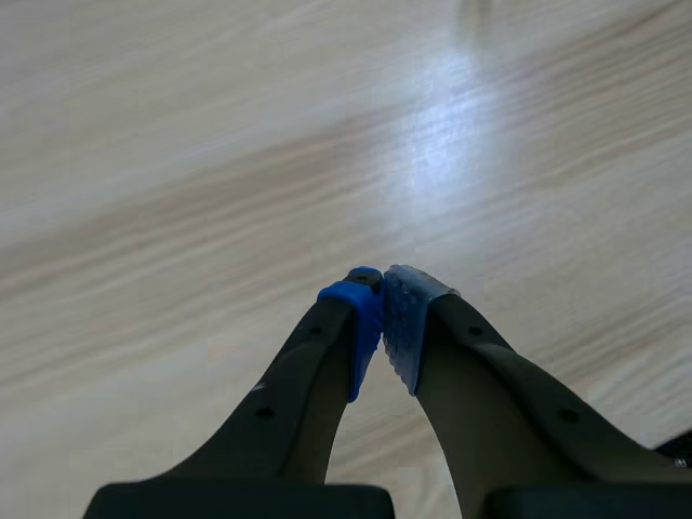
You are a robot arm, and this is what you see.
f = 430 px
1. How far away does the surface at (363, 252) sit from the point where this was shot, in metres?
0.205m
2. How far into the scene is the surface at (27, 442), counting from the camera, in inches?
7.1in
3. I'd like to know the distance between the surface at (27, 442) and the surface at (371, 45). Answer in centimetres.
25.8cm
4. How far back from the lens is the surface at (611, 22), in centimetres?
24.4cm
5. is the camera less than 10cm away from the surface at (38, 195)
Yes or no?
no
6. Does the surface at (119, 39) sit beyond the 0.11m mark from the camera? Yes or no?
yes
